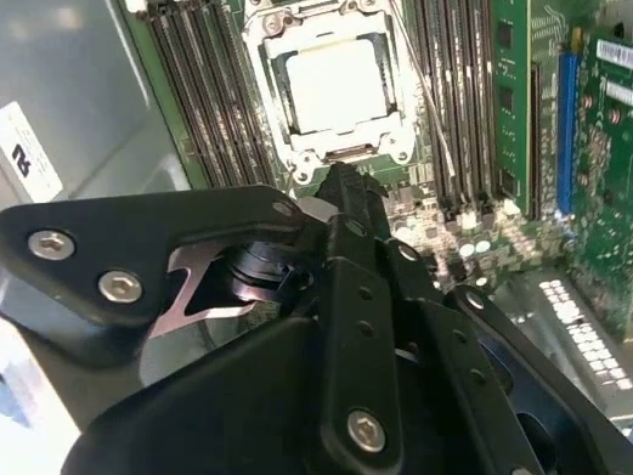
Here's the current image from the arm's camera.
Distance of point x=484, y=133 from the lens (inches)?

10.0 in

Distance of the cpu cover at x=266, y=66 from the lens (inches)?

9.2 in

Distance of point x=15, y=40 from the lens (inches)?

5.8 in

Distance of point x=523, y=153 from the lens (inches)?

9.0 in

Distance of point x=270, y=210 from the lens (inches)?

4.3 in

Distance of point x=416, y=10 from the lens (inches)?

8.7 in

